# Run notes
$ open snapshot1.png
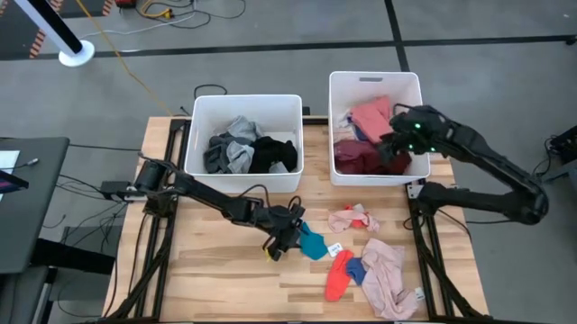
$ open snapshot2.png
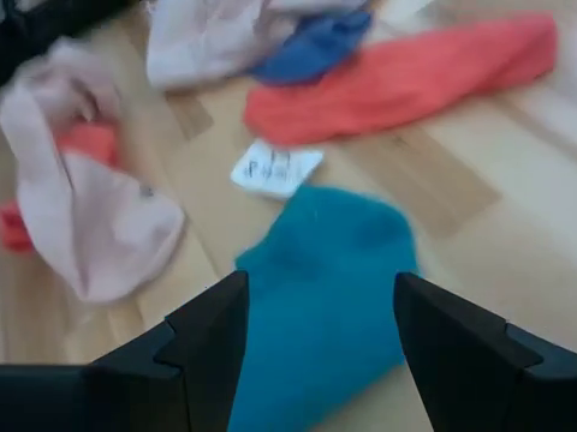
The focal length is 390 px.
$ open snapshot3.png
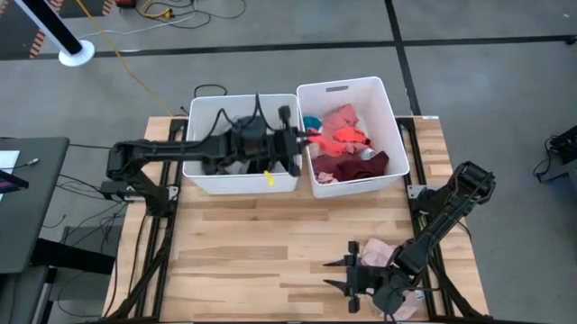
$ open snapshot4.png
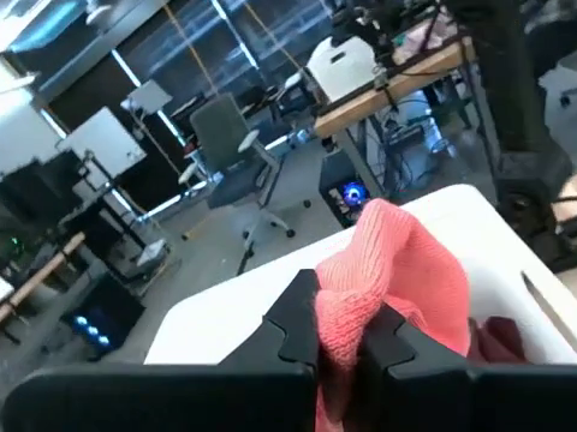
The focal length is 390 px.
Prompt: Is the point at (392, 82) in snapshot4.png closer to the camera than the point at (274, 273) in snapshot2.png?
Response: no

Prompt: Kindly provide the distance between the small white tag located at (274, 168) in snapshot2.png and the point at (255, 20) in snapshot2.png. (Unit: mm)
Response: approx. 111 millimetres

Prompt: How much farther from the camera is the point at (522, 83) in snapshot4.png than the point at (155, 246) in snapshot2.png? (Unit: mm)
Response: 179 millimetres

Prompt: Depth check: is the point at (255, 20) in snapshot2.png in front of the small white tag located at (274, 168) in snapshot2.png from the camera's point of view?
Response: no

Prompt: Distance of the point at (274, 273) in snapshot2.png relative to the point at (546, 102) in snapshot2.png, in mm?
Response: approx. 162 millimetres

